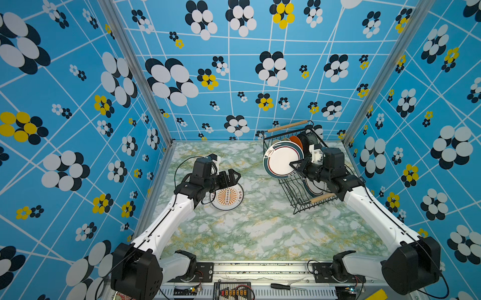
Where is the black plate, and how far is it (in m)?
(303, 137), 1.039 m
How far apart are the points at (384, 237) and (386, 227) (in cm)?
2.9
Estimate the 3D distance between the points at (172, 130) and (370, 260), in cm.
117.0
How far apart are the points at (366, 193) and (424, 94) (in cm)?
53.1
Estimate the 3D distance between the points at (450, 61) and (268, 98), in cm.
69.8
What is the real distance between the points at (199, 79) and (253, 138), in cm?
49.9
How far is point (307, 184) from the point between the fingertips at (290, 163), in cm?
26.3
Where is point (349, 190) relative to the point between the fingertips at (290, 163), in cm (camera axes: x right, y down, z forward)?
11.4, 6.9, -25.4
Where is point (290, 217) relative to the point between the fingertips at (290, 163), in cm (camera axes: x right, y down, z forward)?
2.6, 26.9, 10.4
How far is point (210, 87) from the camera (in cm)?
97.5
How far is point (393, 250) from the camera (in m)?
0.432
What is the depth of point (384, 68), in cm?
87.4
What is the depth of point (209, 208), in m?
0.933
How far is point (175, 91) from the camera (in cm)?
99.0
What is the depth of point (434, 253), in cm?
40.0
